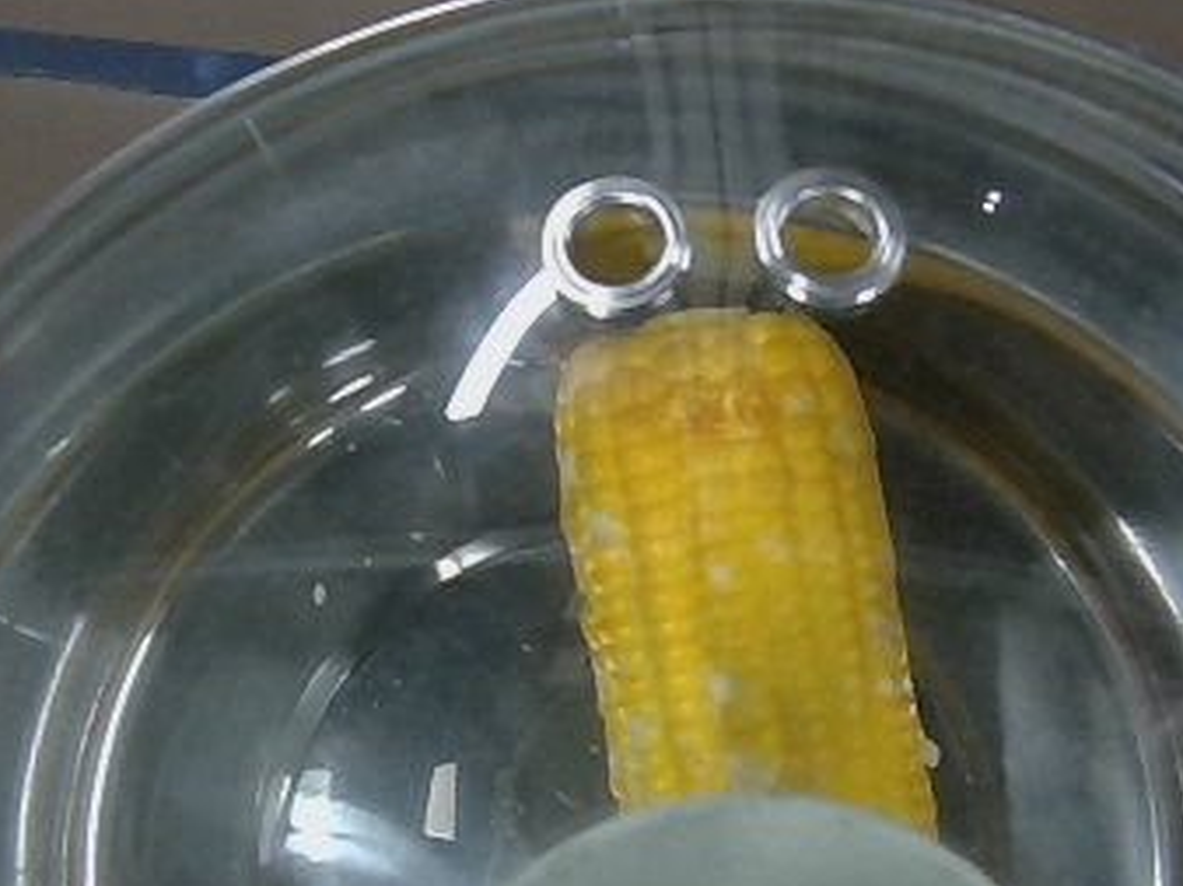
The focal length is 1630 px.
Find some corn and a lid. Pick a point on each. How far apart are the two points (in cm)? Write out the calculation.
Corn: at (719, 467), depth ≈ 23.2 cm
Lid: at (152, 709), depth ≈ 23.8 cm
Gap across the image ≈ 9.0 cm
Depth gap = 23.8 - 23.2 = 0.6 cm
Distance = sqrt(gap across the image^2 + depth gap^2) = sqrt(9.0^2 + 0.6^2) = 9.0 cm
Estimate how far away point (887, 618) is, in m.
0.243
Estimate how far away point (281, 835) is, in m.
0.262
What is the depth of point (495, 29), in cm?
18.1
